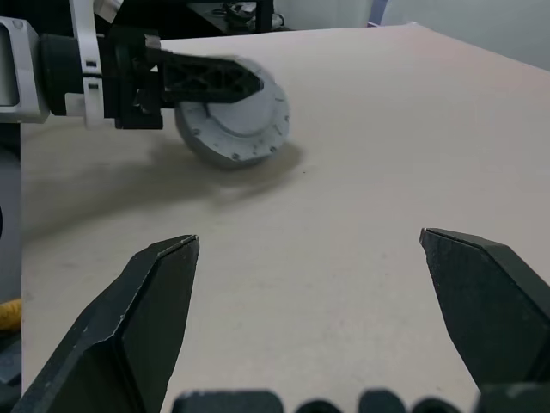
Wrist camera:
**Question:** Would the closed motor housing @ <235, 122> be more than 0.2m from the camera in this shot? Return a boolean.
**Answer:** true

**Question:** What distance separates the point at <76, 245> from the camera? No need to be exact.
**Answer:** 0.20m

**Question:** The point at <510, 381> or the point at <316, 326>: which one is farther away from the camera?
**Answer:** the point at <316, 326>

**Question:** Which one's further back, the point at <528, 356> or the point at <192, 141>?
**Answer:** the point at <192, 141>

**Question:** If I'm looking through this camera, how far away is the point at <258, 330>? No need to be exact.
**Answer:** 0.17m

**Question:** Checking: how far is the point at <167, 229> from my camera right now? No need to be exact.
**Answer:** 0.22m

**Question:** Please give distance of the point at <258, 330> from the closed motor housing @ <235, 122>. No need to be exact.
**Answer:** 0.15m

